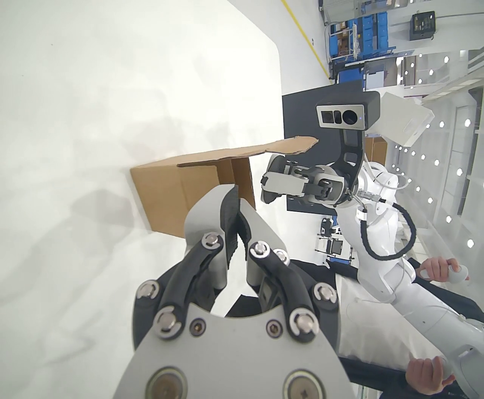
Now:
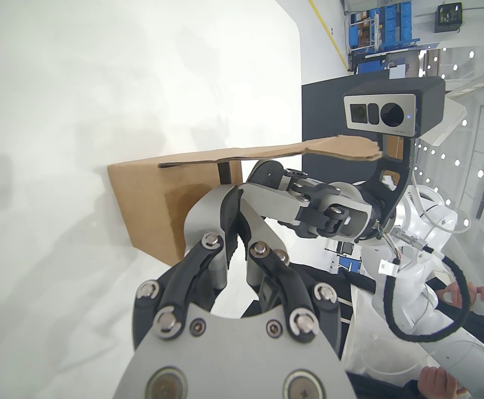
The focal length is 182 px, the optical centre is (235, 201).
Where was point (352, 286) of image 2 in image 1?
[337, 275]
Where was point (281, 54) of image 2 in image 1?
[262, 71]
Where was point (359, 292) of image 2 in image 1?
[343, 280]
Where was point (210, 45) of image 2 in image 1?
[204, 68]
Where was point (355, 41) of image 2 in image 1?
[335, 50]
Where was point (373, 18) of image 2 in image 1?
[352, 28]
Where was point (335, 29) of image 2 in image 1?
[316, 40]
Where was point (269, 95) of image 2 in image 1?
[252, 106]
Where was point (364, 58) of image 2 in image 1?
[344, 66]
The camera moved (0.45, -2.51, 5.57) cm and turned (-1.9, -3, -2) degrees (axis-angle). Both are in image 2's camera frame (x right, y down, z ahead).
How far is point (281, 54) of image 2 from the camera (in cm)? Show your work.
Match in image 1: (262, 71)
Lens distortion: too large to triangulate
Estimated depth ≈ 36.5 cm
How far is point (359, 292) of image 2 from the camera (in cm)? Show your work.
Match in image 1: (343, 280)
Lens distortion: too large to triangulate
Estimated depth ≈ 65.9 cm
